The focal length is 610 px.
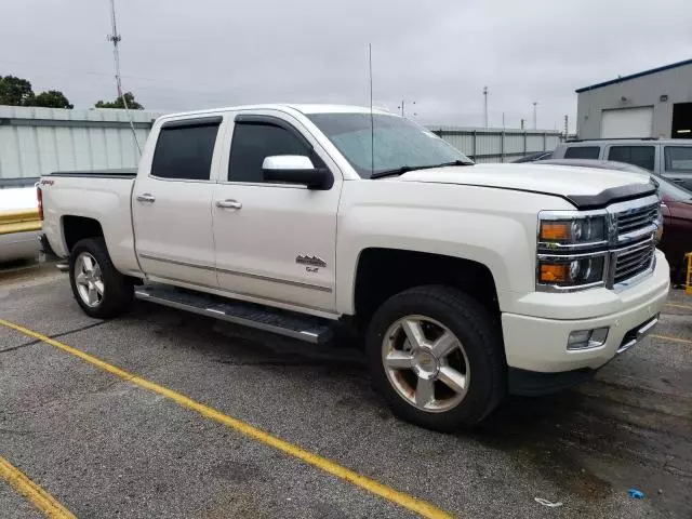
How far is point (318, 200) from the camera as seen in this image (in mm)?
3875

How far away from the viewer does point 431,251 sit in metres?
3.36

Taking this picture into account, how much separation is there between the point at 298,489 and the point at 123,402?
167 centimetres

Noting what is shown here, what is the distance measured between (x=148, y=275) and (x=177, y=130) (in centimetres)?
129

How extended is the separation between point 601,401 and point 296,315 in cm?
216

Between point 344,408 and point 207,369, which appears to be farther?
point 207,369

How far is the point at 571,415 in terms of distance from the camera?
382cm

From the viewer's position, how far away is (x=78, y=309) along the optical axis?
6.55m

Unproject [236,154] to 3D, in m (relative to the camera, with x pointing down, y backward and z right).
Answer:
(-0.79, -4.54, -0.82)

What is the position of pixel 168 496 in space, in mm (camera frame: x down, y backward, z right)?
(1178, -3008, -883)

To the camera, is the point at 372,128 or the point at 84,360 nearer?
the point at 372,128

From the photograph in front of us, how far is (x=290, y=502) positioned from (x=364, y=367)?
1.86 m

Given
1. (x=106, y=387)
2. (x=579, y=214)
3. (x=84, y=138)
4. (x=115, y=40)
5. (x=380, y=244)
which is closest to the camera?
(x=579, y=214)

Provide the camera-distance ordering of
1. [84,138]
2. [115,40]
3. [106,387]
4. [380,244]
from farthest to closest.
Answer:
1. [84,138]
2. [115,40]
3. [106,387]
4. [380,244]

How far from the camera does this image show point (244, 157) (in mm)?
4484

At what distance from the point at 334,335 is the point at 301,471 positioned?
1.07m

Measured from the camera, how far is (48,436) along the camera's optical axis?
3658mm

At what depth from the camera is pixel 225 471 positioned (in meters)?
3.21

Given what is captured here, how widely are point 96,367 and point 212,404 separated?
132 centimetres

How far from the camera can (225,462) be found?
331cm

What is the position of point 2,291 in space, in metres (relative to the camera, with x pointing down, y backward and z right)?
(0.40, -7.68, -4.35)

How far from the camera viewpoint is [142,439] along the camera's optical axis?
11.8ft

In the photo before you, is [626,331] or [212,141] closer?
[626,331]
